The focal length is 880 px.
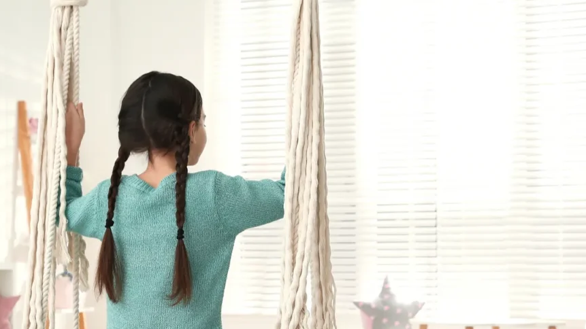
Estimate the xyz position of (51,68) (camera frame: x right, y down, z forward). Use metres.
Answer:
(-0.49, -0.19, 1.75)

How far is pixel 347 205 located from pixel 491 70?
118 cm

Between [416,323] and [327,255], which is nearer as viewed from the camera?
[327,255]

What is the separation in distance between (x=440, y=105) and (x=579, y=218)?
3.39ft

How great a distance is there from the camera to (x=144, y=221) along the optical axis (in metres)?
1.67

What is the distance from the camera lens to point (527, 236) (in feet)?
17.0

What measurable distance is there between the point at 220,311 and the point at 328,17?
4131 millimetres

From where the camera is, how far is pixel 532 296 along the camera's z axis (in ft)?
16.8

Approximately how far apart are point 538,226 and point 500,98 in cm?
79

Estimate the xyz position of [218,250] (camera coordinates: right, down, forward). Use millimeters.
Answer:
(-142, 164, 1675)

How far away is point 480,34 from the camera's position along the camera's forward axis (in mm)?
5399

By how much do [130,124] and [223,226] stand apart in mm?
283

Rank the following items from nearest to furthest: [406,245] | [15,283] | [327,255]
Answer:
[327,255], [15,283], [406,245]

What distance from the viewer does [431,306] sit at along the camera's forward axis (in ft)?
17.2

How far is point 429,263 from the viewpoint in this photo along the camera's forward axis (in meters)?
5.30

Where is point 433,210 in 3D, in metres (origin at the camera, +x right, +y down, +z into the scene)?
(0.83, 0.28, 5.32)

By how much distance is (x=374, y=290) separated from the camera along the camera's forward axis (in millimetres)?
5368

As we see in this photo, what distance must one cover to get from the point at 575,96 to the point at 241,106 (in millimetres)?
2015

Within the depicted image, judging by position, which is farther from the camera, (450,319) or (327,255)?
(450,319)

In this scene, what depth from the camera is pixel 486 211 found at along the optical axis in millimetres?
5261

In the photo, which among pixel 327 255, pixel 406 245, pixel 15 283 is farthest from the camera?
pixel 406 245

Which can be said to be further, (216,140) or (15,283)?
(216,140)

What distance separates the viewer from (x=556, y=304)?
511 centimetres
